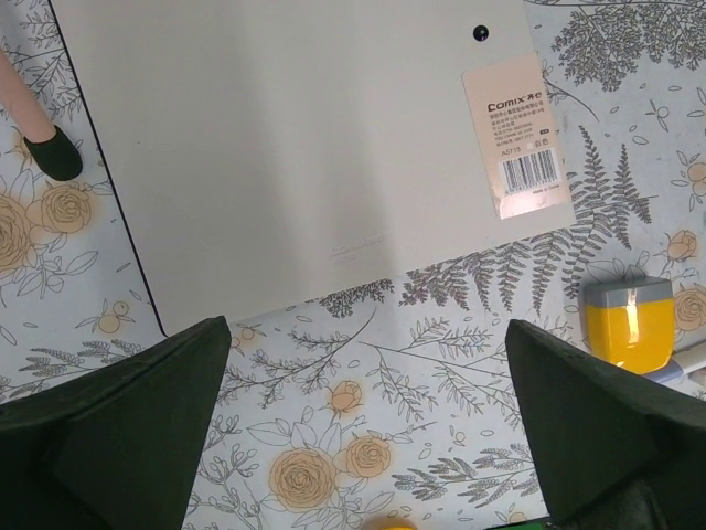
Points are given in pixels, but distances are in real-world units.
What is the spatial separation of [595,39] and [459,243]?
5.55 inches

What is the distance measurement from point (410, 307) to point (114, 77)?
203 millimetres

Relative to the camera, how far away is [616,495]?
8.1 cm

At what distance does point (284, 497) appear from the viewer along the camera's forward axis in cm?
28.1

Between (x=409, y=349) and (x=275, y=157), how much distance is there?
13.1 centimetres

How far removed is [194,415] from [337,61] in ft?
0.64

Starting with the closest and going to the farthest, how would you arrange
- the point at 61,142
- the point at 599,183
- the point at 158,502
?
the point at 158,502 < the point at 61,142 < the point at 599,183

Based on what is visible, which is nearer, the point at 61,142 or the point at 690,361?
the point at 61,142

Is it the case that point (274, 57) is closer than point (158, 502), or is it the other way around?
point (158, 502)

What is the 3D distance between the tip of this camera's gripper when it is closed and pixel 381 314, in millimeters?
125

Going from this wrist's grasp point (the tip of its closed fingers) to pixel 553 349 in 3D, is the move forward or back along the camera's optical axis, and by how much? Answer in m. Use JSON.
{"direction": "back", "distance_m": 0.037}

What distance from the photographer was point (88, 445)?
0.08 meters

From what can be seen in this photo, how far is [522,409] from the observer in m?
0.13

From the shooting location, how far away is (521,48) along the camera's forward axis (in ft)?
0.80

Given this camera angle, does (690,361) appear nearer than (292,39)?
No

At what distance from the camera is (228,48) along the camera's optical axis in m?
0.25

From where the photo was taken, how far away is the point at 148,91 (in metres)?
0.26

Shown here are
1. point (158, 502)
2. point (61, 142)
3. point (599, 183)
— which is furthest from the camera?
point (599, 183)

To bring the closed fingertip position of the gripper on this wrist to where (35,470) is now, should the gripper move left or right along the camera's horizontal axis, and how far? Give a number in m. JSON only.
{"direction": "left", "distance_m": 0.047}

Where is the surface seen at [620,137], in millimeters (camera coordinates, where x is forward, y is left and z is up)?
(267, -155, 74)

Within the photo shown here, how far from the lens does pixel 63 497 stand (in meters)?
0.07

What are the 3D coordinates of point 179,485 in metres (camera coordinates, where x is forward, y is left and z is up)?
(0.112, 0.041, -0.052)

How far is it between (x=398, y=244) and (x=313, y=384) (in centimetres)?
9.5

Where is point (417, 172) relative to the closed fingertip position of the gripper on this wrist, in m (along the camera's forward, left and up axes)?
(0.103, -0.030, 0.069)

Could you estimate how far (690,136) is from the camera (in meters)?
0.27

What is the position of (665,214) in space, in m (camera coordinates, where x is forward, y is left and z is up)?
(0.272, -0.186, 0.030)

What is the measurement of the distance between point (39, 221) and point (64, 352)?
7.4cm
